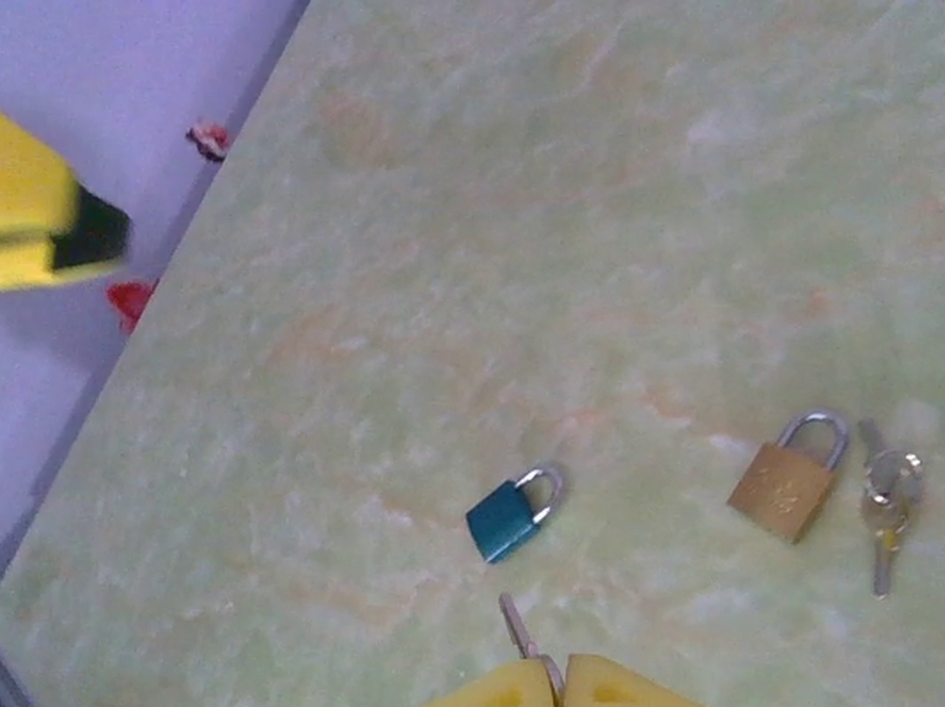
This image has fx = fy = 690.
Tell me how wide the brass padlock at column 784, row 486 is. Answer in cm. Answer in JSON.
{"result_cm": 2.5}
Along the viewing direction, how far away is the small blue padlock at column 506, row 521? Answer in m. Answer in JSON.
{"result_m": 0.267}
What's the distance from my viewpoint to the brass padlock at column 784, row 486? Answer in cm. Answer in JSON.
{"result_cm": 21.4}
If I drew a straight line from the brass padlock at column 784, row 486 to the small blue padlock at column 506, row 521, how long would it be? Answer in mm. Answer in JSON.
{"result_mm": 105}
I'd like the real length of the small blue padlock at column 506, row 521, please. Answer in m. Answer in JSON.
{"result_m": 0.042}
